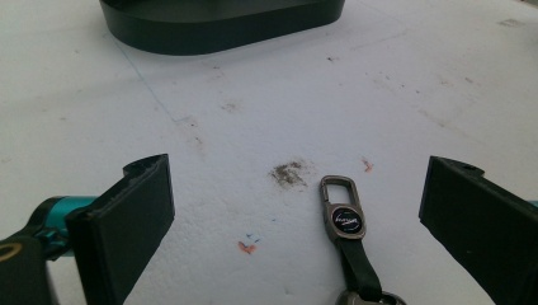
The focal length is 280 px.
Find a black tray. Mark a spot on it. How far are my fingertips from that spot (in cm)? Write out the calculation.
Where the fingertips would meet: at (292, 170), depth ≈ 11.4 cm
Black tray: at (165, 27), depth ≈ 23.1 cm
Ahead = object depth − fingertip depth = 23.1 − 11.4 = 11.7 cm
Right of the fingertips ≈ -9.7 cm
Down from the fingertips ≈ -11.3 cm
Straight-line distance = √(ahead² + right² + down²) = √(11.7² + (-9.7)² + (-11.3)²) = 18.9 cm
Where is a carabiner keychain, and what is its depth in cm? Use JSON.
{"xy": [363, 292], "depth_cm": 12.0}
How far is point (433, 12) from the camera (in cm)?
41.1
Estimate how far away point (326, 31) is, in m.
0.323
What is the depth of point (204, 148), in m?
0.181
